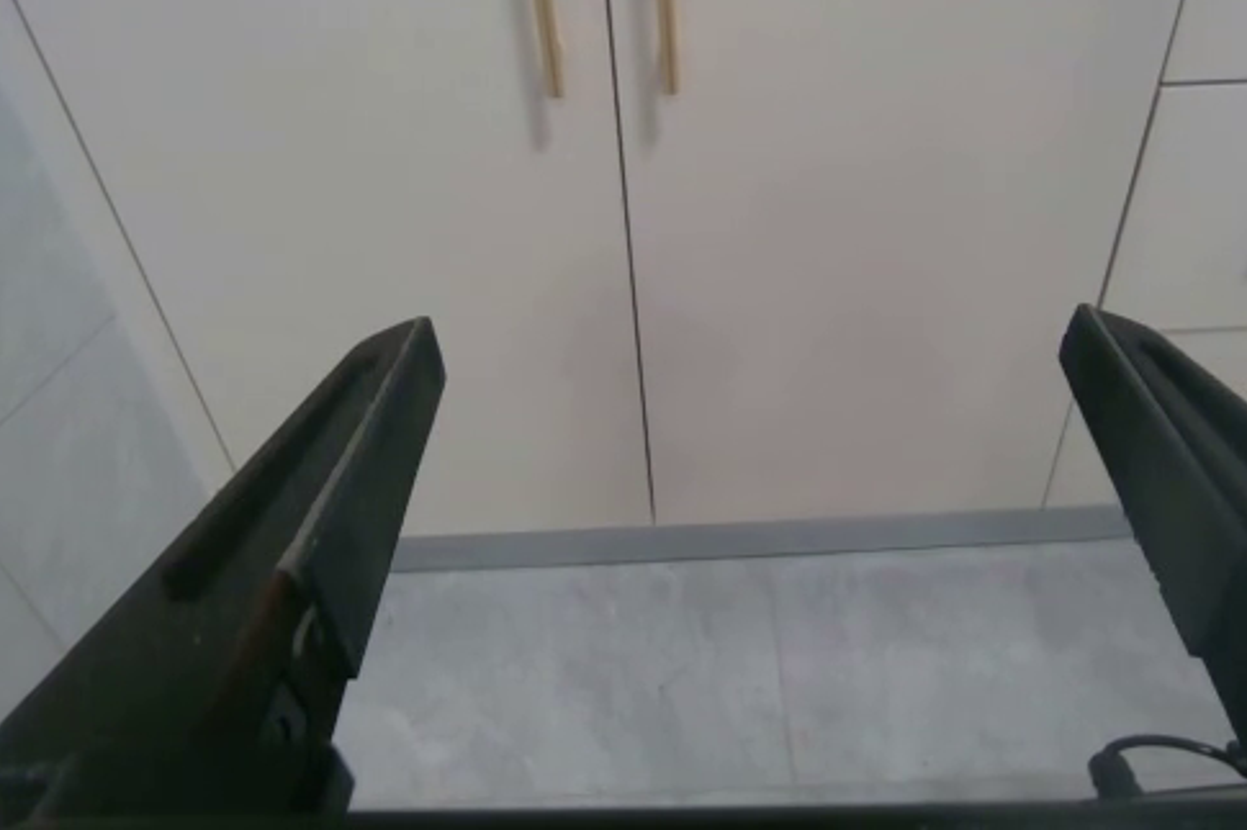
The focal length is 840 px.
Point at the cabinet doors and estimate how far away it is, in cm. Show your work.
Location: (906, 211)
Endpoints: (633, 213), (1117, 213)
Apparent span = 1117 - 633 = 484 px
Real span ≈ 39.0 cm
Depth = focal length · real span / apparent span = 840 · 39.0 / 484 = 67.7 cm
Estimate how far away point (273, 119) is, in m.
0.58
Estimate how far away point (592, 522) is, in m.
0.85
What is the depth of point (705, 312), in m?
0.71
